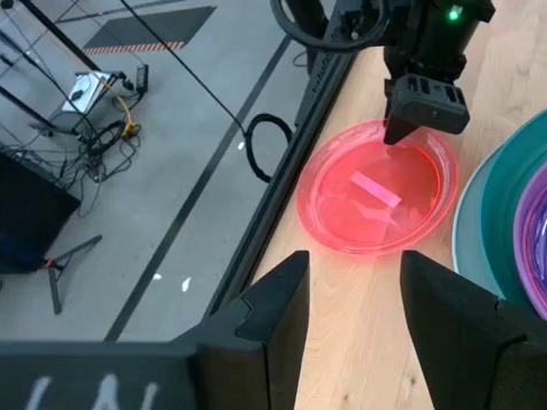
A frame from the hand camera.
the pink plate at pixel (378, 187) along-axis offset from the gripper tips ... 253 mm.
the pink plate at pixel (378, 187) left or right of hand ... Right.
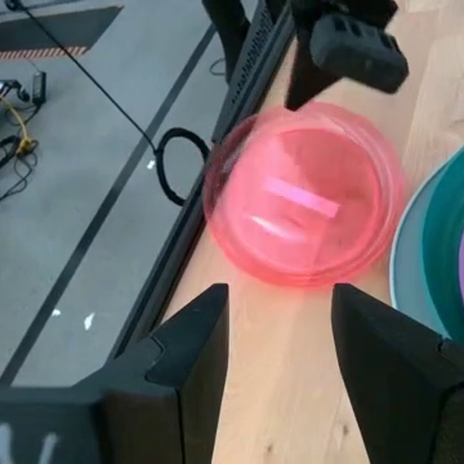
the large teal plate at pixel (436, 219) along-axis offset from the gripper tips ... 166 mm.
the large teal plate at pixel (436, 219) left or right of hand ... Right.
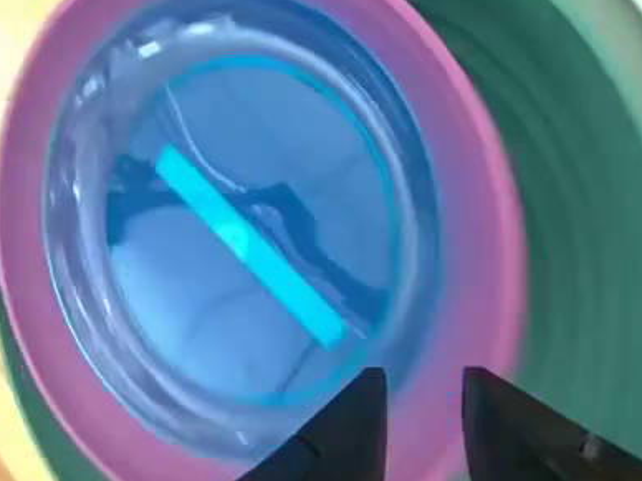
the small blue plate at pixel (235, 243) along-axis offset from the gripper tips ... 95 mm.
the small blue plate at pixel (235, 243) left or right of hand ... Left.
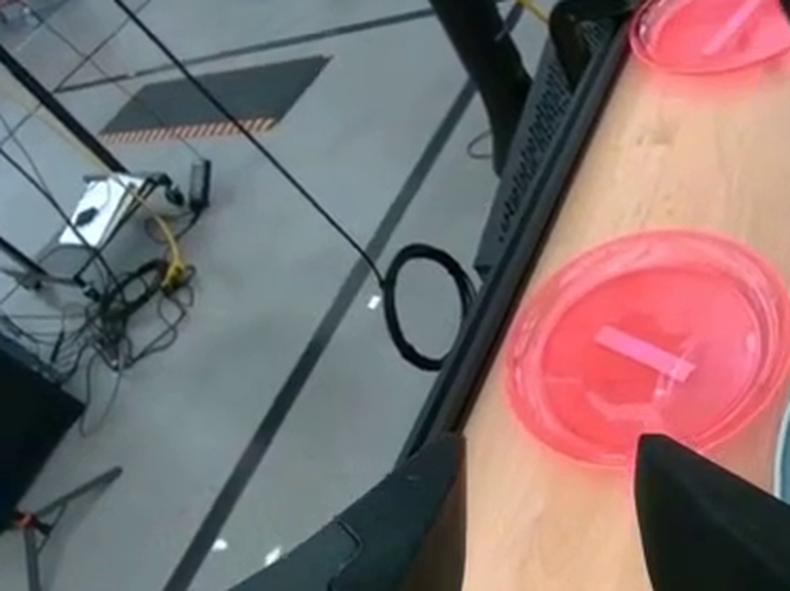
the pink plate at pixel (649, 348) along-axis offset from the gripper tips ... 263 mm.
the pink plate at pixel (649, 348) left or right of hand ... Right.
